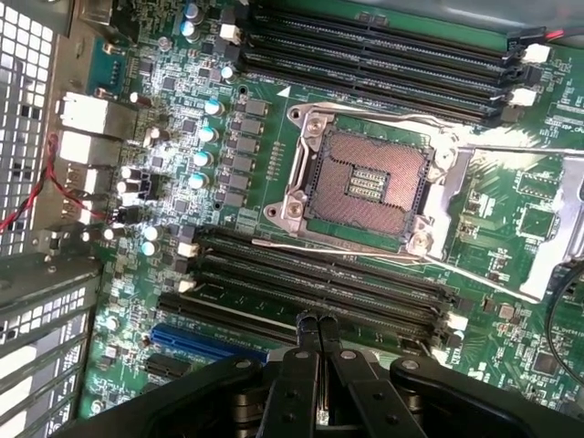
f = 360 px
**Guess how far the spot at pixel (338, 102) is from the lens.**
19.5 centimetres from the camera.

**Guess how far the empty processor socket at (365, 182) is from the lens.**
19.6 centimetres from the camera.

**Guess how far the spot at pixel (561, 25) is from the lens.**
16.5 centimetres from the camera.

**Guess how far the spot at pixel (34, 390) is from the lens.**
19.0 centimetres from the camera.

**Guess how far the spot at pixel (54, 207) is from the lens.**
19.5 centimetres from the camera.

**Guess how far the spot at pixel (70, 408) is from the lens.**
22.8 centimetres from the camera.

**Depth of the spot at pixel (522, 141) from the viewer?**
Depth: 18.5 centimetres.

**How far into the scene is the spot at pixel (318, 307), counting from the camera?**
The spot at pixel (318, 307) sits about 20.6 centimetres away.

